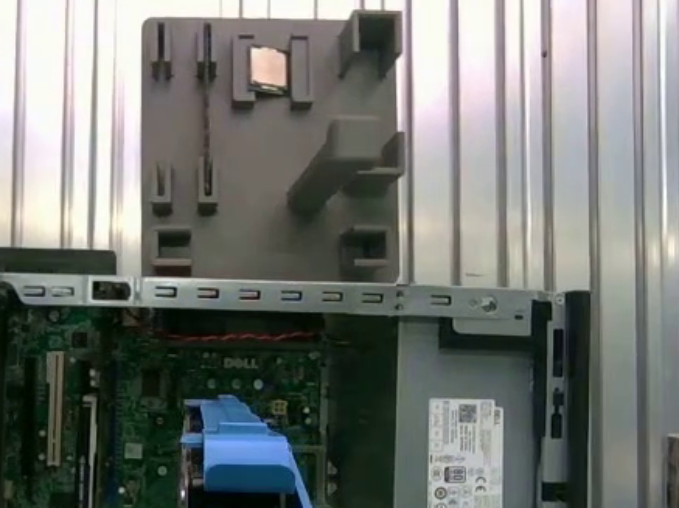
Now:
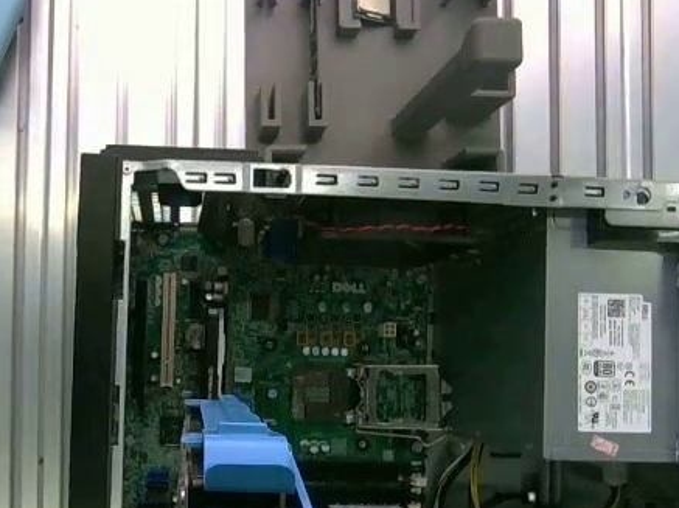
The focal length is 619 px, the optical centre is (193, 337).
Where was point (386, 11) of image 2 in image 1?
[282, 83]
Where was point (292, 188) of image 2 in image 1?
[131, 301]
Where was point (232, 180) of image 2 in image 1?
[70, 293]
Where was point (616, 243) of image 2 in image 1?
[467, 348]
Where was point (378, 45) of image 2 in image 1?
[275, 117]
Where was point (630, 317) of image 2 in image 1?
[481, 423]
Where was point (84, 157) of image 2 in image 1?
out of view
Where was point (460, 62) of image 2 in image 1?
[324, 157]
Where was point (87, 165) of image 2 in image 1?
out of view
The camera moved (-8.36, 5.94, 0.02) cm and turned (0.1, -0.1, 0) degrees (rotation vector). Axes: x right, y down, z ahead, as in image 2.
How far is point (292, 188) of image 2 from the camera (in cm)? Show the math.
In image 1: (131, 301)
Lens distortion: small
Without the rotation = (131, 301) rotated by (-0.1, 0.1, 0) degrees = (132, 302)
Parallax in x = 132 − 292 = -160 px
Pixels from centre = 132 − 193 = -61 px
Depth = (focal length × move right − pixels from centre × move ahead) / parallax = (619 × (-8.36) − (-61) × 0.02) / (-160) = (-5174.84 − (-1.22)) / (-160) = -5173.62 / (-160) = 32.3 cm
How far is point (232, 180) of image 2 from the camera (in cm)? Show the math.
In image 1: (70, 293)
Lens distortion: small
Without the rotation = (70, 293) rotated by (-0.1, 0.1, 0) degrees = (71, 294)
Parallax in x = 71 − 232 = -161 px
Pixels from centre = 71 − 193 = -122 px
Depth = (focal length × move right − pixels from centre × move ahead) / parallax = (619 × (-8.36) − (-122) × 0.02) / (-161) = (-5174.84 − (-2.44)) / (-161) = -5172.4 / (-161) = 32.1 cm
